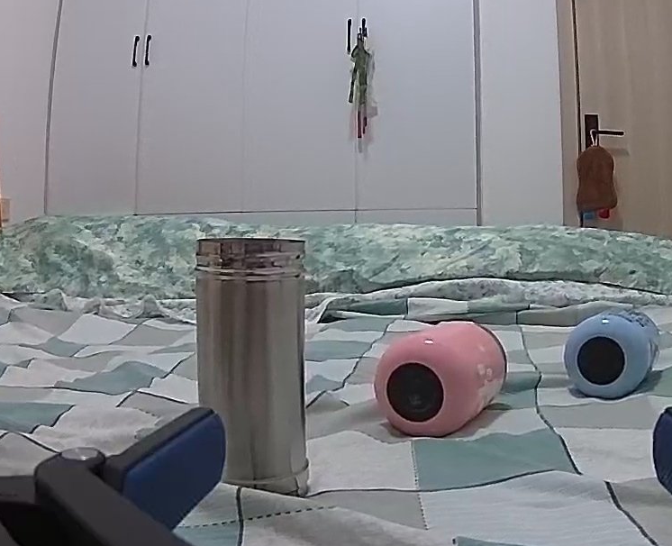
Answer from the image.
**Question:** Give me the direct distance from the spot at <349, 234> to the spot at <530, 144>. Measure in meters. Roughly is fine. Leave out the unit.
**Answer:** 1.3

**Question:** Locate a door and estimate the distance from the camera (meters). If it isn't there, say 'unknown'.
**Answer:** <670, 79>, 2.3 m

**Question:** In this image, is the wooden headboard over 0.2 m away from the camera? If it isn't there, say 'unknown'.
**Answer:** unknown

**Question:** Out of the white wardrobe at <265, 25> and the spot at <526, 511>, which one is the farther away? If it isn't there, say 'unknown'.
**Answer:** white wardrobe at <265, 25>

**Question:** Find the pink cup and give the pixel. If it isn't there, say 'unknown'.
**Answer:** <440, 378>

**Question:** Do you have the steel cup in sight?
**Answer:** yes

